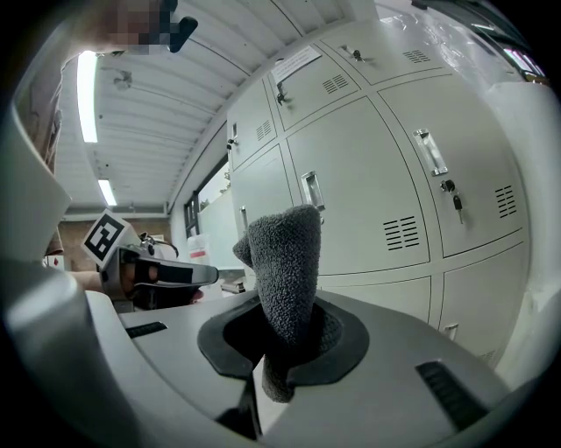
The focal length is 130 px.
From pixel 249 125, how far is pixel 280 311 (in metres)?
0.650

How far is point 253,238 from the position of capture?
0.069 m

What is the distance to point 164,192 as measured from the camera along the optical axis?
2.849 meters

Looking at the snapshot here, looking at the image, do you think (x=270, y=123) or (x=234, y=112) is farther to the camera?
(x=234, y=112)

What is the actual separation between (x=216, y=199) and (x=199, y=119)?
132.7 centimetres

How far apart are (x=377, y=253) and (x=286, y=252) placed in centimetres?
27.6

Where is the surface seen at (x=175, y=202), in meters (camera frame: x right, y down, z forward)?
(-3.150, -0.580, 3.101)

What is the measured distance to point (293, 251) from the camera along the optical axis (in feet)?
0.199

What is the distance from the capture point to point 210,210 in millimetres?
2357

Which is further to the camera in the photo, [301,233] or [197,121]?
[197,121]

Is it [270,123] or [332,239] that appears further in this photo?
[270,123]

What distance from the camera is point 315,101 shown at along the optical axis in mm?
311

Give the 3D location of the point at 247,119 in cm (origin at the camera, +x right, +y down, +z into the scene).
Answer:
(-17.5, -46.7, 49.4)

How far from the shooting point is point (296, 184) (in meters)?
0.363

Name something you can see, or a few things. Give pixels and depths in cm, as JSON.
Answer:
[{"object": "cloth", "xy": [285, 254], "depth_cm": 6.0}, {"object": "locker doors", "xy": [376, 176], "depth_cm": 24.4}]

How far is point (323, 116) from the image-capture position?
0.302 meters

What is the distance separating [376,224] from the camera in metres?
0.249

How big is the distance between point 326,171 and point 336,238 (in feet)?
0.552
